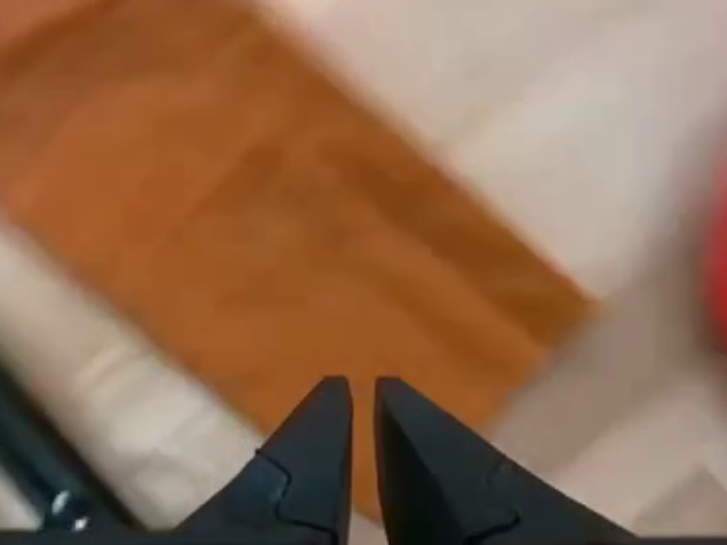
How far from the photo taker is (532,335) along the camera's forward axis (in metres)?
0.225

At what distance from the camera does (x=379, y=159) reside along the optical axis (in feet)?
0.731

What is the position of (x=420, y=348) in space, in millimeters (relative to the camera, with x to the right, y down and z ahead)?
(20, 27, 223)

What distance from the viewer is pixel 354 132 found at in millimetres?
219

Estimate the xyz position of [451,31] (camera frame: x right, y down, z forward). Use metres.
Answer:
(0.030, -0.084, 0.226)

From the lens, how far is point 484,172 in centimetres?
22.9

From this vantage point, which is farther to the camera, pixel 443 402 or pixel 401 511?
pixel 443 402

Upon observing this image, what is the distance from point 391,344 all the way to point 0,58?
167 mm

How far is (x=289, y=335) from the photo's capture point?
221 millimetres

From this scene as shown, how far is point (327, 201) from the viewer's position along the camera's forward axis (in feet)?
0.717

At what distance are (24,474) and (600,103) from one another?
24.7 cm

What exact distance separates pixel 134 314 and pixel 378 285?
8.8 cm

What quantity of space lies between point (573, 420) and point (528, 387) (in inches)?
0.83

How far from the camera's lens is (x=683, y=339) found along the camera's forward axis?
23.6 centimetres

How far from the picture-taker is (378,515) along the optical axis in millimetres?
230

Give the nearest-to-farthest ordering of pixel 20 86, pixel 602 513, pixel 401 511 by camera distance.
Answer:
pixel 401 511, pixel 20 86, pixel 602 513

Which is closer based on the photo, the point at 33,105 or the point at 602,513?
the point at 33,105

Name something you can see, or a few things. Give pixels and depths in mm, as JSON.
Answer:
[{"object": "napkin", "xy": [231, 200], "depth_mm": 216}]
